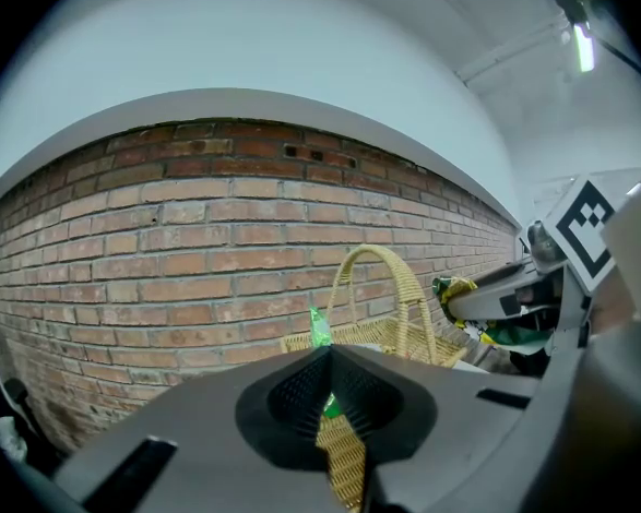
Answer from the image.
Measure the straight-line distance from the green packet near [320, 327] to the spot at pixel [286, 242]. 28.5 cm
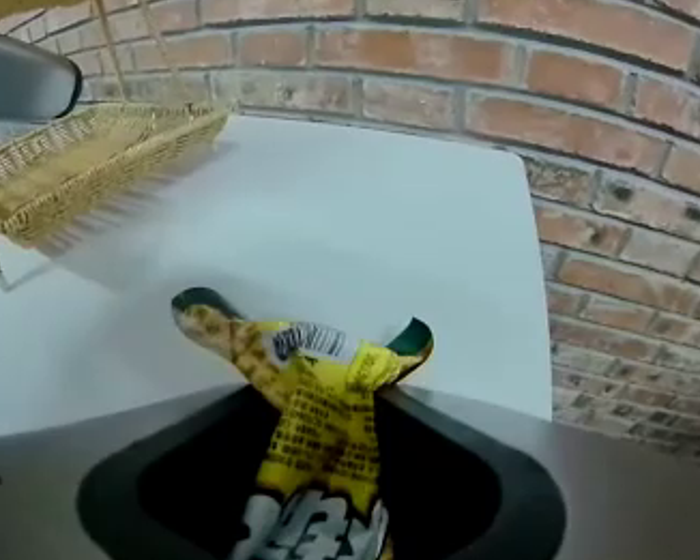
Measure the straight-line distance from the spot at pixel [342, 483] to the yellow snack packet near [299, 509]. 1.6 cm
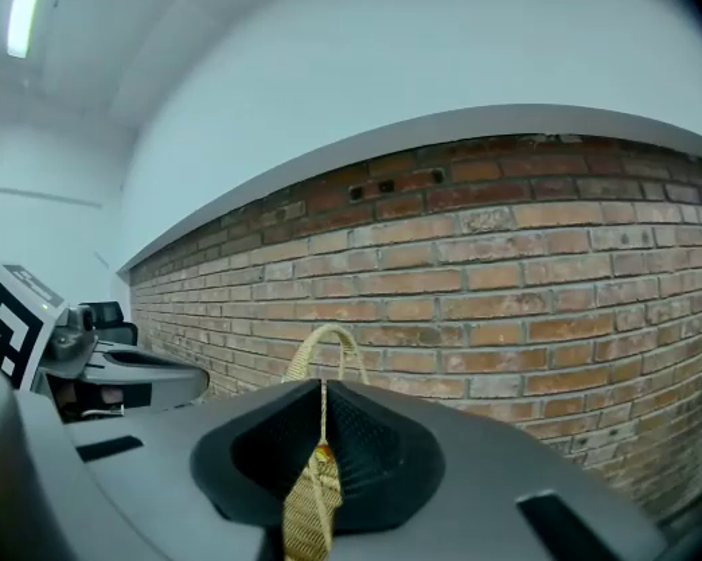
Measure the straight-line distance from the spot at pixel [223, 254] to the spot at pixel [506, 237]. 86.0 cm
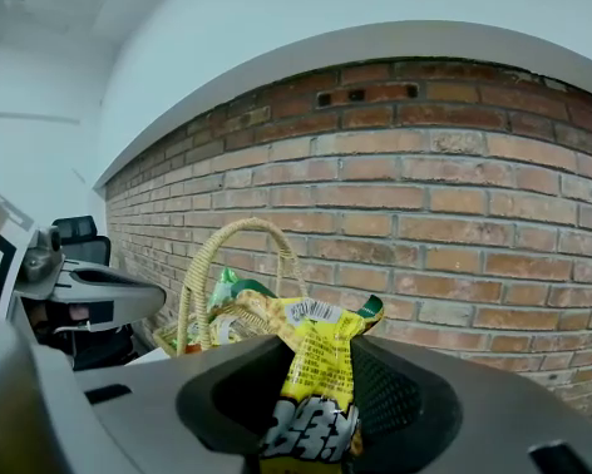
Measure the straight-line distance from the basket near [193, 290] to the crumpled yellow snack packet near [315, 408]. 11.3 cm
